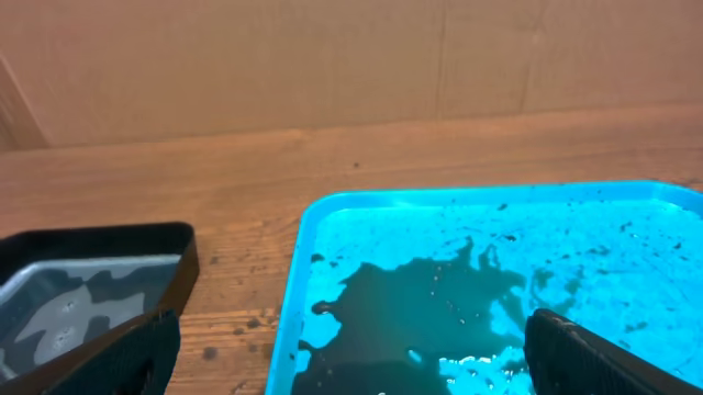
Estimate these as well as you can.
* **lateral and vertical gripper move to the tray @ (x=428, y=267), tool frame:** Right: 7 cm, then down: 12 cm.
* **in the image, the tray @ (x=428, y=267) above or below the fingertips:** Above.
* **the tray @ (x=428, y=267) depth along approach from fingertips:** 18 cm.
